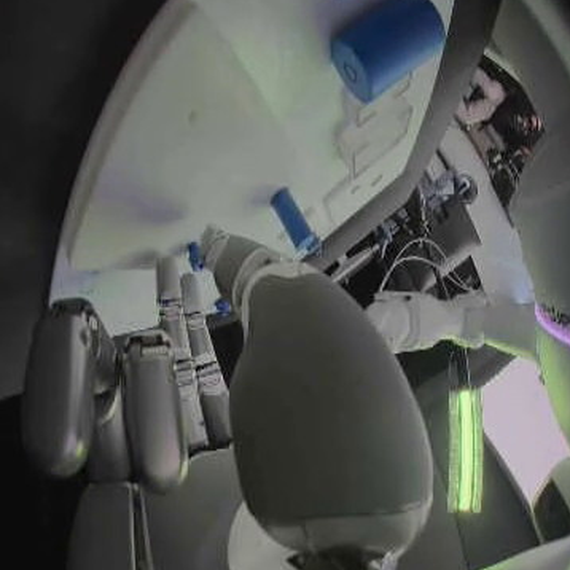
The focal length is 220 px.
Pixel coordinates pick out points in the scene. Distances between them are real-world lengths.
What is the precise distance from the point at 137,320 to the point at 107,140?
0.592 feet

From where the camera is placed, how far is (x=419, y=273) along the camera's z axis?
138.3 cm

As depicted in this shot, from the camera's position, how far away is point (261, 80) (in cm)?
8.9

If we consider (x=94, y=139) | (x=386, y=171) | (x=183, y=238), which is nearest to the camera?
(x=94, y=139)

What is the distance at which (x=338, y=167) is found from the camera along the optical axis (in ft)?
0.680

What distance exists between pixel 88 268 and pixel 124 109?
0.239 feet

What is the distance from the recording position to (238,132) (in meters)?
0.100

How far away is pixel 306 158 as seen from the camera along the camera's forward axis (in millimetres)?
163

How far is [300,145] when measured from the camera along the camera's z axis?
14.6cm

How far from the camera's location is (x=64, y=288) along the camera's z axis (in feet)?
0.290

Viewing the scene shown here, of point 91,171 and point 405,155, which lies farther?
point 405,155

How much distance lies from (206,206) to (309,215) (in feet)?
0.517

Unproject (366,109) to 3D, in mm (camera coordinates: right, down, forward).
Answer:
(63, -104, 137)

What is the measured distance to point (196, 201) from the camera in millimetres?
115

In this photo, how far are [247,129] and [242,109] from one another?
0.49 inches

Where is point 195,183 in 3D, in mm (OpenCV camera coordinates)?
(-47, -45, 105)

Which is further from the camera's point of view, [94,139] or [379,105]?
[379,105]

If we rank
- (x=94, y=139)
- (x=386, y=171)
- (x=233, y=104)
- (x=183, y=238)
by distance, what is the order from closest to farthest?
(x=94, y=139)
(x=233, y=104)
(x=183, y=238)
(x=386, y=171)

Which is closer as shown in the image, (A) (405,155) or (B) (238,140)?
(B) (238,140)

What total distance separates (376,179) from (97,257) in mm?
330

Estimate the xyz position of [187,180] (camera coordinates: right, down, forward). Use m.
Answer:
(-0.048, -0.045, 0.099)

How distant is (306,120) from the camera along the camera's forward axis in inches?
5.07

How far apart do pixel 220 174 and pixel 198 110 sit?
0.130 ft
